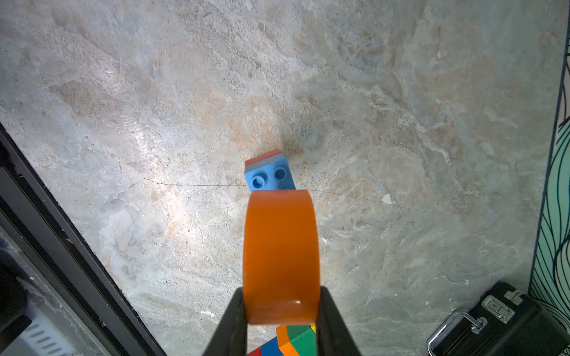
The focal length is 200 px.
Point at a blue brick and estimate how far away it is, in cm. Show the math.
Pixel: (264, 173)
Edges: (247, 184), (289, 170)
Size in the image = sqrt((289 - 247)**2 + (184 - 170)**2) = 44 px
Real size ~ 3.1 cm
Distance = focal length * real size / size in the image = 200 * 3.1 / 44 = 14.1 cm
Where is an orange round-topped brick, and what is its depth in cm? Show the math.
Pixel: (282, 277)
Edges: (243, 257), (318, 257)
Size in the image = 318 - 243 = 75 px
Real size ~ 3.0 cm
Distance = focal length * real size / size in the image = 200 * 3.0 / 75 = 8.0 cm
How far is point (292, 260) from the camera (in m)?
0.08
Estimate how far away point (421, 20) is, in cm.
24.5
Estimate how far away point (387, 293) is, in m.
0.36
